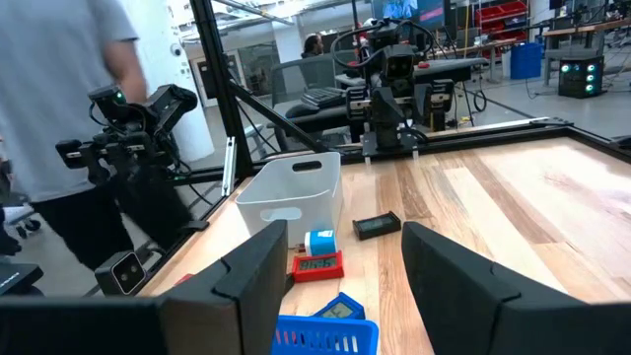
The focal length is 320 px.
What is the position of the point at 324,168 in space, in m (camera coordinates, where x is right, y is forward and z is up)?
(0.016, 0.597, 0.020)

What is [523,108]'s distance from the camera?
171.95 inches

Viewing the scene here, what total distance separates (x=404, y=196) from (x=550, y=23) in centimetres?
550.8

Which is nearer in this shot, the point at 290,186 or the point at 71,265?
the point at 290,186

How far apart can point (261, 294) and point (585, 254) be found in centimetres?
40.9

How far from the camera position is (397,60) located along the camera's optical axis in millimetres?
529

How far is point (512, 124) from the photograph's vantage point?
76.9 centimetres

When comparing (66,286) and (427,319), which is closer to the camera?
(427,319)

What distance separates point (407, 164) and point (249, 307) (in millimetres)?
664

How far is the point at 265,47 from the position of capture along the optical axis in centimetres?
442.5

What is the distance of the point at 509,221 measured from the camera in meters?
0.427

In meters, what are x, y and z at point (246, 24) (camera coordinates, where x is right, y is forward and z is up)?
(-0.947, 4.353, 2.111)

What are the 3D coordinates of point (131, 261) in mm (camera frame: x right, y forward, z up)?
(-248, 427, -111)

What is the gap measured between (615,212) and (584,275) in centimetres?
15.1

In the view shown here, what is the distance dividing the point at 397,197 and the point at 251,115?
45.9 centimetres

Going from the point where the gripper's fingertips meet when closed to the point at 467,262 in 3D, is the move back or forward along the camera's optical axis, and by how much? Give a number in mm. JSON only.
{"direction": "back", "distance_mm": 35}

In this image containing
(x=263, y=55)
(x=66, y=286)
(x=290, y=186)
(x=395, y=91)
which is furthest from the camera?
(x=263, y=55)

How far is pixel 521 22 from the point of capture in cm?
444.6

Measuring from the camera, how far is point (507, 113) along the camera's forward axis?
415.7cm

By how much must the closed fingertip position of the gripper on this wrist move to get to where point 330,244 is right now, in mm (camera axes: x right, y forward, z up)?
(8, 300, -64)

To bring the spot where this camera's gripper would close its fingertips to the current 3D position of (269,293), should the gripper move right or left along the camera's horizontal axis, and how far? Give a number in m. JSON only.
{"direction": "left", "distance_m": 0.022}

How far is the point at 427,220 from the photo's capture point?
467 mm

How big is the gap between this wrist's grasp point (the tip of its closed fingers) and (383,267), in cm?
30.0

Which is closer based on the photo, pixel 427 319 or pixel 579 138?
pixel 427 319

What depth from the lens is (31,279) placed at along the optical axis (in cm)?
106.0

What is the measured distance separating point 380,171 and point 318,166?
0.136m

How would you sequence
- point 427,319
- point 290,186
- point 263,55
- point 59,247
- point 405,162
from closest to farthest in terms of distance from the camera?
point 427,319
point 290,186
point 405,162
point 59,247
point 263,55
